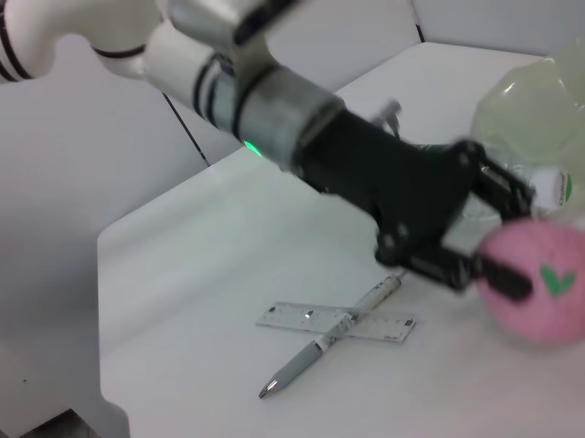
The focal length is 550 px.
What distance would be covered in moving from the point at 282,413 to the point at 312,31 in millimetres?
652

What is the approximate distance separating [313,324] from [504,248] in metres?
0.185

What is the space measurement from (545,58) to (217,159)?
530 mm

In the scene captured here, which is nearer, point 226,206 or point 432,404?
point 432,404

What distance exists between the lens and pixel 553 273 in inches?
11.31

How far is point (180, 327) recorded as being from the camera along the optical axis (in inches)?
20.76

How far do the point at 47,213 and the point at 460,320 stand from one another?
0.657 m

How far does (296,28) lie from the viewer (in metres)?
0.862

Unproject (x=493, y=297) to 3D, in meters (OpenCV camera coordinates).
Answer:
(0.108, 0.043, 0.309)

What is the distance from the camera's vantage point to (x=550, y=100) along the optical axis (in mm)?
525

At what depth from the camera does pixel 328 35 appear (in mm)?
879

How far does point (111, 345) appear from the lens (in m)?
0.555

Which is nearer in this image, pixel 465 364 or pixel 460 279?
pixel 460 279

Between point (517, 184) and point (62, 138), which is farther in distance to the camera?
point (62, 138)

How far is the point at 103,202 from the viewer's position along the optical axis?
854 millimetres

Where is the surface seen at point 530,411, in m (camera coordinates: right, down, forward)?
(0.126, 0.104, 0.304)

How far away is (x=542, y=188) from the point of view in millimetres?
396

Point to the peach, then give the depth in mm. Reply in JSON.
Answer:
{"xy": [535, 286], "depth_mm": 291}
